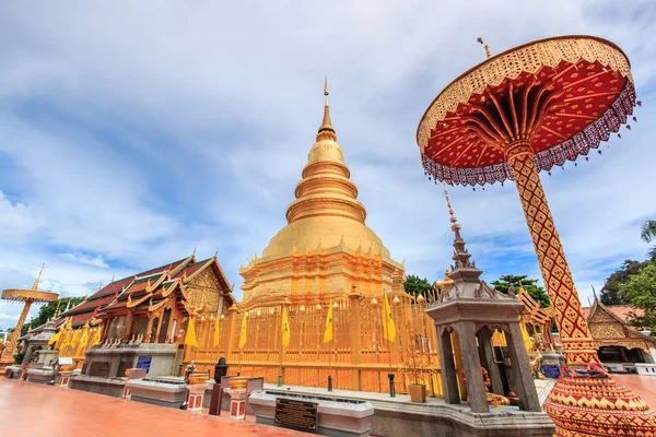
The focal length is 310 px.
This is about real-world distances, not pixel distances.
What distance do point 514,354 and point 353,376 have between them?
3214mm

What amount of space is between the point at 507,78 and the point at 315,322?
267 inches

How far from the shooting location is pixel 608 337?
20281 mm

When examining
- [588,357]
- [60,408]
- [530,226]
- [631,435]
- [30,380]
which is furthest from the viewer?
[30,380]

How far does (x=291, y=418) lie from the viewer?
5.05m

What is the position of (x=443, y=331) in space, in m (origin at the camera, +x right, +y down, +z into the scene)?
(1.83, 1.80, 4.93)

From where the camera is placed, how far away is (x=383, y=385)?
614 centimetres

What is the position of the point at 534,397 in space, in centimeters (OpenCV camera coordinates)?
(281, 244, 423)

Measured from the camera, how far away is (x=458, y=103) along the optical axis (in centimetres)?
639

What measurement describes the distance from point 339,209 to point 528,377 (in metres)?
16.0

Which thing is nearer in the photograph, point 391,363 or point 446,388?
point 446,388

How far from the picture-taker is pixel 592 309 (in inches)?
828

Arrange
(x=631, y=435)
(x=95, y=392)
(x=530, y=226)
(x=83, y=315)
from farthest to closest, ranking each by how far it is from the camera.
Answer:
(x=83, y=315)
(x=95, y=392)
(x=530, y=226)
(x=631, y=435)

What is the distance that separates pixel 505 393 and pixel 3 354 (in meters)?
31.2

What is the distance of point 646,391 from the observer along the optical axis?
33.3 ft

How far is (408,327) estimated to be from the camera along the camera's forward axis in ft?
19.9

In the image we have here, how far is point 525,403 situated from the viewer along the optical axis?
4.23 metres

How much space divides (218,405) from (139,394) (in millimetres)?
3464

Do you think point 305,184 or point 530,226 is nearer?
point 530,226

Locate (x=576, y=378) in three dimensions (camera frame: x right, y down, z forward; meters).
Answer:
(3.82, 2.46, 4.76)

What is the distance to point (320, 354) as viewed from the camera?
7.45 m

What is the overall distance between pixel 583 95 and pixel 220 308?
55.1 feet

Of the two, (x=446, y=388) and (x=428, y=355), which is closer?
(x=446, y=388)
